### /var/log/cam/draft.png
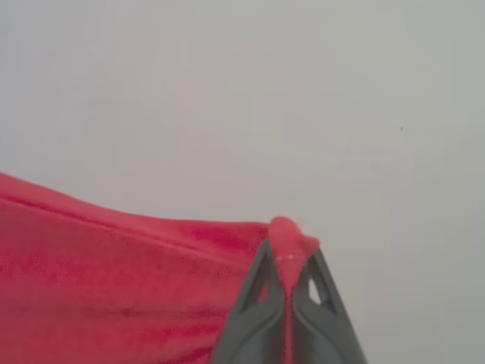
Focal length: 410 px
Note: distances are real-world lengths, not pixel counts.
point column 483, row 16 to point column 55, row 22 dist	359 millimetres
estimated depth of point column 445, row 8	311 millimetres
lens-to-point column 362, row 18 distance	337 millimetres
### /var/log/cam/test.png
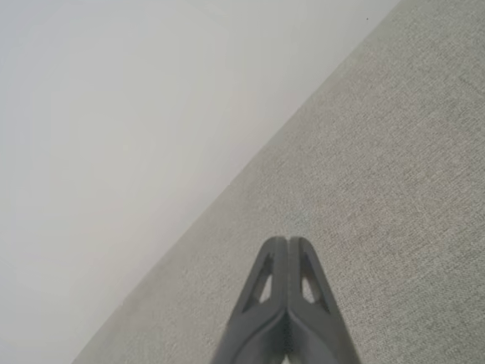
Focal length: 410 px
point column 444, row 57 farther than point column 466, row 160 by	55 millimetres
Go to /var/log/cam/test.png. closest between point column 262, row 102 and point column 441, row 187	Point column 441, row 187
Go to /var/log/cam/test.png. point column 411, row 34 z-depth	299 millimetres
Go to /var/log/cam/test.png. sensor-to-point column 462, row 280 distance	167 millimetres
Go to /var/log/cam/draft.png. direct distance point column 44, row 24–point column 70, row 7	29 millimetres
